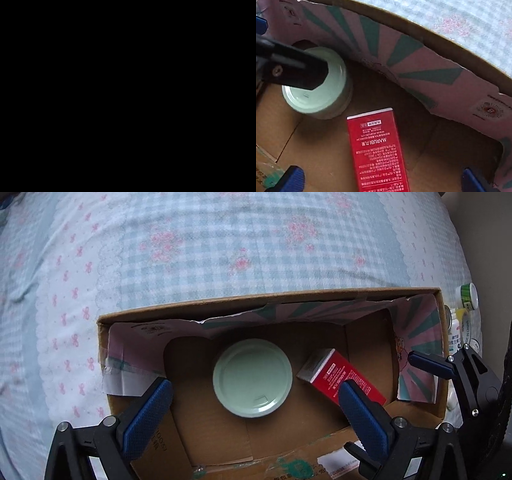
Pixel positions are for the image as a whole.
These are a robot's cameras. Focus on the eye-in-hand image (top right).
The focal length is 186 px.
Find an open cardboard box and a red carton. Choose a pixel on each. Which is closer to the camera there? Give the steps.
Open cardboard box: pixel (441, 36), depth ≈ 10.0 cm
Red carton: pixel (381, 172), depth ≈ 14.2 cm
Compare the depths: 10.0 < 14.2
Answer: open cardboard box
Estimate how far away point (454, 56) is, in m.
0.104
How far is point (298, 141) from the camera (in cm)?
19.2
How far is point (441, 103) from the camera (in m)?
0.155
